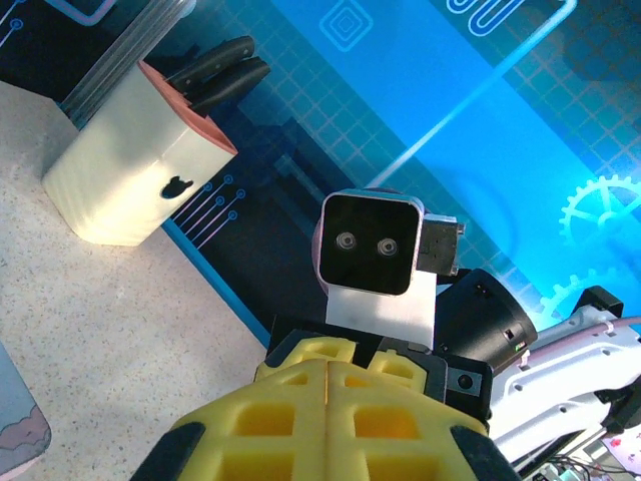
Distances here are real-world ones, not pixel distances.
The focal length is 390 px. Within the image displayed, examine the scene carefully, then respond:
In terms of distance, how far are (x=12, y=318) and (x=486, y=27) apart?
29.59 inches

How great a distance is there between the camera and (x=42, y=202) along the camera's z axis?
47.1 centimetres

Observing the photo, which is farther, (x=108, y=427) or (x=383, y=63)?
(x=383, y=63)

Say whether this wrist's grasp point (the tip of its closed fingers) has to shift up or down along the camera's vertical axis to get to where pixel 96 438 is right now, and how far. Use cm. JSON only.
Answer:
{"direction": "down", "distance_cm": 12.7}

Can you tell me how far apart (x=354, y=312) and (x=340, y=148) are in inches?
22.01

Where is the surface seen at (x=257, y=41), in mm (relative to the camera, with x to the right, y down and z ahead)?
(-115, -364, 712)

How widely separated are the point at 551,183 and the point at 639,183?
133mm

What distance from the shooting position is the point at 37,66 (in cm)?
64.8

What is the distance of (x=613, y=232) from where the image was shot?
63.4 centimetres

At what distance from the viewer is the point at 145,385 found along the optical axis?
394 millimetres

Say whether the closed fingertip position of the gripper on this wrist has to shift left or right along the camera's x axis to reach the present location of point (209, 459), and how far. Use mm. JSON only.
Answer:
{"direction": "left", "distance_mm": 17}

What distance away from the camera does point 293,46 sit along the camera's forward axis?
2.300 feet

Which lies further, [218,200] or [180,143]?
[218,200]

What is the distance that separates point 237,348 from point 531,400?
0.400 meters

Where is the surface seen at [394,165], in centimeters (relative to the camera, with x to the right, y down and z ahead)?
(12.9, -13.0, 68.3)

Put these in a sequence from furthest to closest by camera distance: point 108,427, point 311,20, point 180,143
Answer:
1. point 311,20
2. point 180,143
3. point 108,427

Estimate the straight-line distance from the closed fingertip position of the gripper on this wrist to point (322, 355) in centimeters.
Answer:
4.2

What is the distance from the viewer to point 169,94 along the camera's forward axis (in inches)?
18.39

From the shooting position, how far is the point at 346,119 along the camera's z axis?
69.2 centimetres

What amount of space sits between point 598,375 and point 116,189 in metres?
0.529

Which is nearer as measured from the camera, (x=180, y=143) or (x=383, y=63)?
(x=180, y=143)

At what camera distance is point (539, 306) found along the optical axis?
65.9 centimetres

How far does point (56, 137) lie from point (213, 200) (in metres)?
0.266

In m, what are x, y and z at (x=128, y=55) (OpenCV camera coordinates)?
(-0.361, -0.347, 0.727)

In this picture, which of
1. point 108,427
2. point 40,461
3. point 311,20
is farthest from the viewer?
point 311,20

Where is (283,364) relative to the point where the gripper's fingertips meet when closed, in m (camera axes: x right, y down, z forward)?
(-0.013, 0.006, 0.034)

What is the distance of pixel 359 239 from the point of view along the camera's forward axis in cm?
16.2
